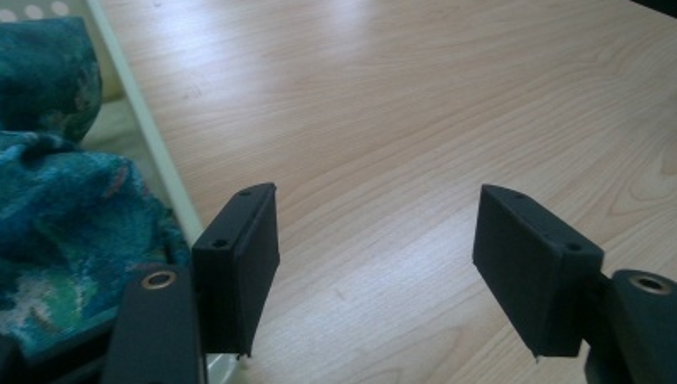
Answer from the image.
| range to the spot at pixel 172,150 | 261 millimeters |
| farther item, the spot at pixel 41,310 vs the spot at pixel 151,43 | The spot at pixel 151,43 |
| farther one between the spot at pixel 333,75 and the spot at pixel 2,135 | The spot at pixel 333,75 |
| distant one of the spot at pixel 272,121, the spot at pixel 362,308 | The spot at pixel 272,121 |
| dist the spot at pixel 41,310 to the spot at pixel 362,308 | 133 millimeters |
